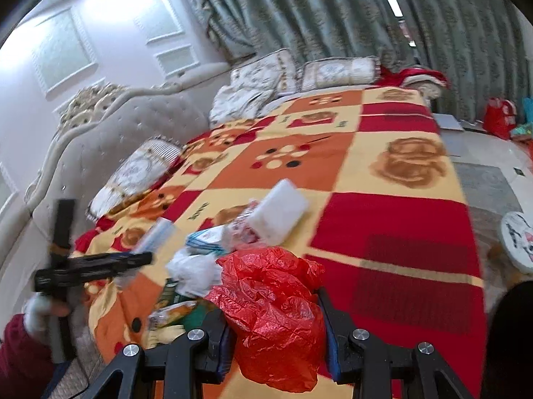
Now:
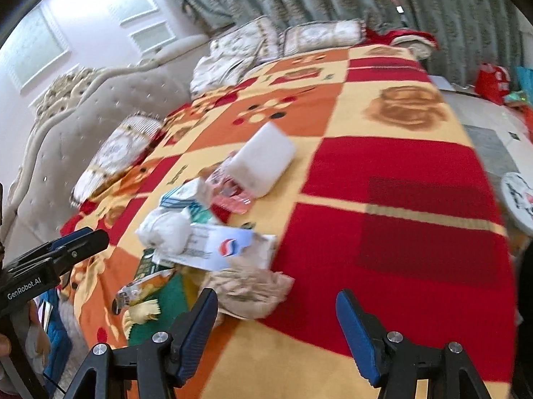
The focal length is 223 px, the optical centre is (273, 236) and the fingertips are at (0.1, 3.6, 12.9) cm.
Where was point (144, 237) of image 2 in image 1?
[175, 272]
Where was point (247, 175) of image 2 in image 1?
[265, 228]
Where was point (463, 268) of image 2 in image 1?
[439, 316]
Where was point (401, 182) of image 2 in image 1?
[395, 240]
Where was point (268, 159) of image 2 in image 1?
[283, 215]
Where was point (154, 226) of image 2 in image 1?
[185, 265]
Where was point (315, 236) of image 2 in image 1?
[317, 285]
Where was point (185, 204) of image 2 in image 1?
[210, 247]
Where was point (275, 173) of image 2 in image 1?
[288, 227]
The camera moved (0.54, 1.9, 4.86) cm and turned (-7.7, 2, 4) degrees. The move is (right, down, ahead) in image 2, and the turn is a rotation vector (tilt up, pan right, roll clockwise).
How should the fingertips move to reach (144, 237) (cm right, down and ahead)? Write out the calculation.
Match in image 1: (175, 272)
Lens distortion: too large to triangulate
Estimated depth ≈ 20.9 cm
Right of the camera ≈ -13.7 cm
Down from the camera ≈ 0.1 cm
From the fingertips = (right, down, depth) - fingertips = (-13.7, 0.1, 20.9) - (0.1, 3.6, 12.9) = (-13.8, -3.5, 8.0) cm
Between the fingers? no
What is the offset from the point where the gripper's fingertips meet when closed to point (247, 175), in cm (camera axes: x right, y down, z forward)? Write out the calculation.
Match in image 1: (265, 228)
Lens distortion: too large to triangulate
Estimated depth ≈ 24.2 cm
Right of the camera ≈ -2.9 cm
Down from the camera ≈ -6.9 cm
From the fingertips = (right, down, depth) - fingertips = (-2.9, -6.9, 24.2) - (0.1, 3.6, 12.9) = (-3.0, -10.5, 11.3) cm
Between the fingers? no
